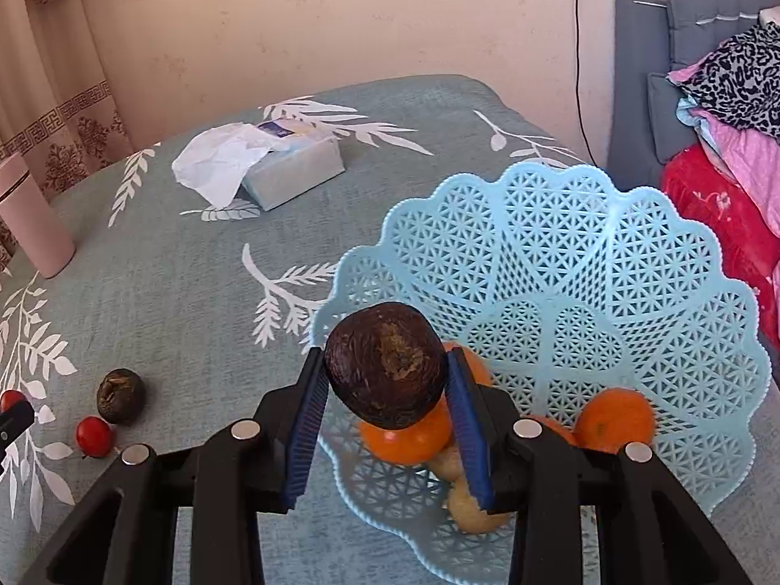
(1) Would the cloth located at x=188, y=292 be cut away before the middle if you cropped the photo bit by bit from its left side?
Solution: Yes.
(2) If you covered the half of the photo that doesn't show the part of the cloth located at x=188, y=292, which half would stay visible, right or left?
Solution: Left.
